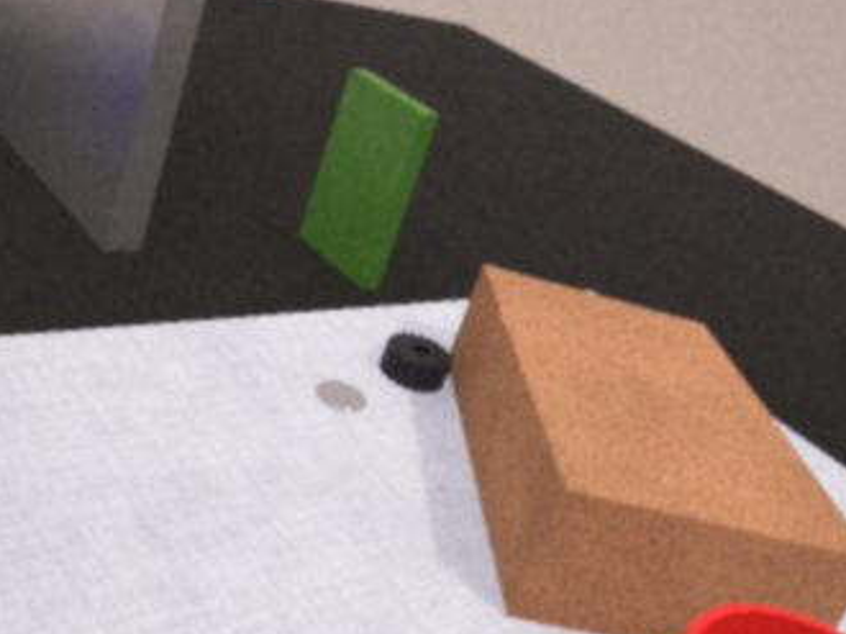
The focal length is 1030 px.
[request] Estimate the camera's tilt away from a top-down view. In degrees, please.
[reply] Around 66 deg
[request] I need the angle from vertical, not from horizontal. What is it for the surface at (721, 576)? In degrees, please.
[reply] Around 0 deg
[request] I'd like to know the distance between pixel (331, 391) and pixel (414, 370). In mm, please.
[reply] Around 45 millimeters
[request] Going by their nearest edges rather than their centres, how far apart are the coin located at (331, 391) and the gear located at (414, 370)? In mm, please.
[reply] Around 25 millimeters
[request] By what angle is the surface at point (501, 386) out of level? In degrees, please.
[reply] Around 90 deg
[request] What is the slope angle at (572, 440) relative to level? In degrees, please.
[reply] Around 0 deg
